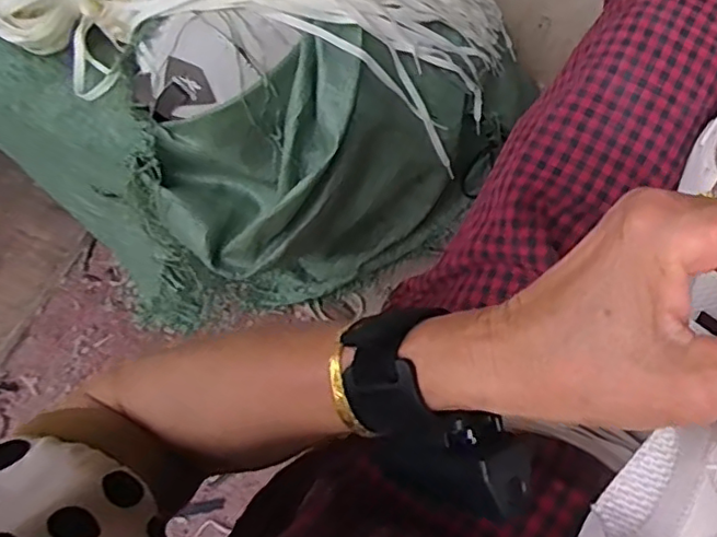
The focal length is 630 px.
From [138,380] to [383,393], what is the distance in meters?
0.124

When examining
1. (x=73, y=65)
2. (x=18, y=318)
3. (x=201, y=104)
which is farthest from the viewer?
(x=18, y=318)

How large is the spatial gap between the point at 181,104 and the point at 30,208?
56.5 cm

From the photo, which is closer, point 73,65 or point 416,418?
point 416,418

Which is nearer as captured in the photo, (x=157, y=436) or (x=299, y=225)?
(x=157, y=436)

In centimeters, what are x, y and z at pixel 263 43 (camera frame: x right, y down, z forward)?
(-7.7, -19.5, 54.1)

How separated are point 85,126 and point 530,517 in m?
0.544

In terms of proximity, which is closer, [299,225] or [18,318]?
[299,225]

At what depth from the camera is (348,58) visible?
565mm

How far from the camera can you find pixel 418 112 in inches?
24.82

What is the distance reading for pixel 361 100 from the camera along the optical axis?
0.582 m

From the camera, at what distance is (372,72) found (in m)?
0.578

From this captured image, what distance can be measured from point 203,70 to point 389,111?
0.573ft

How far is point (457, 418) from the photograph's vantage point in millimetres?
268

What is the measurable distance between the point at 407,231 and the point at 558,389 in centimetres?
57.8

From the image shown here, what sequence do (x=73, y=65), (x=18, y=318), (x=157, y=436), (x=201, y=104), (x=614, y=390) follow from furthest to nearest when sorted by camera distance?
1. (x=18, y=318)
2. (x=73, y=65)
3. (x=201, y=104)
4. (x=157, y=436)
5. (x=614, y=390)

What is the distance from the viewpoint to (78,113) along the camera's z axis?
62.9cm

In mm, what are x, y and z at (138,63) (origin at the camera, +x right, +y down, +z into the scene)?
(-183, -179, 565)

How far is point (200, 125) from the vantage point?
0.555 m

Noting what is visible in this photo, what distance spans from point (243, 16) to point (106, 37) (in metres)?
0.183

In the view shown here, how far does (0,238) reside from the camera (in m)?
0.984

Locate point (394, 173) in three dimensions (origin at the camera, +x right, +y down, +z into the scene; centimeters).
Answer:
(4.2, -10.3, 66.1)

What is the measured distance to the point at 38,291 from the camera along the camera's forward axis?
0.912m
